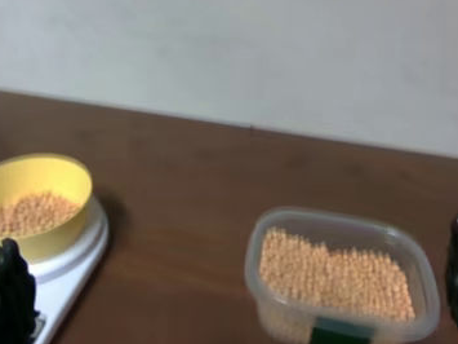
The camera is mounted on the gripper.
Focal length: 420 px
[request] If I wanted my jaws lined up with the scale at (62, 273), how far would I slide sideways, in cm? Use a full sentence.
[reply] In the left-right direction, the scale at (62, 273) is displaced from the claw by 15.4 cm to the left.
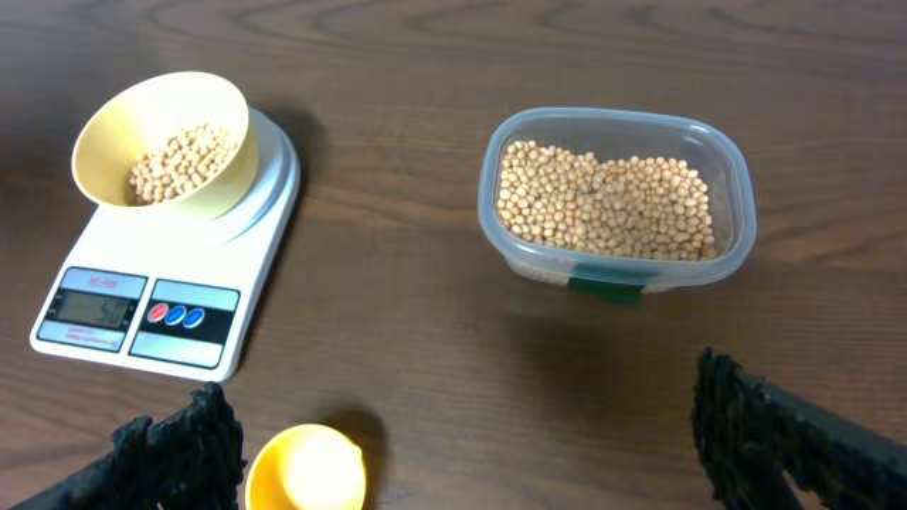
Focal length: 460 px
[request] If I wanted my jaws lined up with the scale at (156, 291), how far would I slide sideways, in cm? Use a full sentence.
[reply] In the left-right direction, the scale at (156, 291) is displaced from the claw by 20.8 cm to the left.
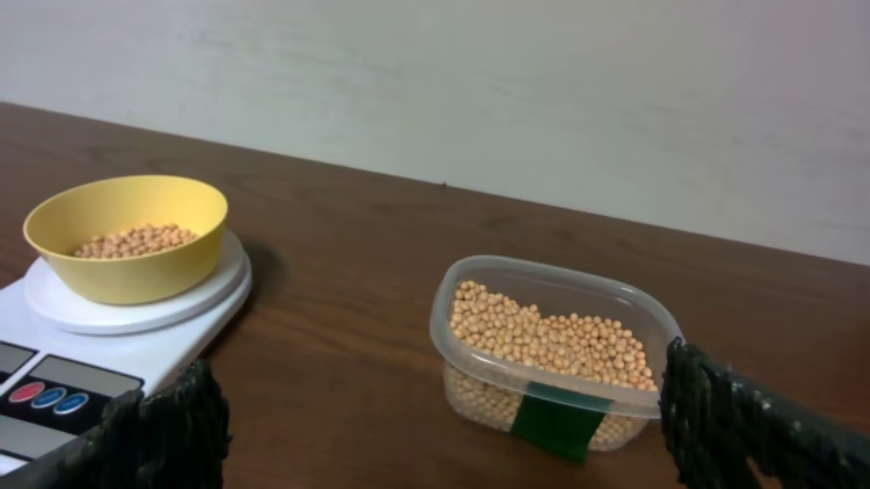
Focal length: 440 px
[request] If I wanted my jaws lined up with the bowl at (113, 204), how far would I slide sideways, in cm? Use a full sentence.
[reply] In the left-right direction, the bowl at (113, 204) is displaced from the claw by 24.6 cm to the left.
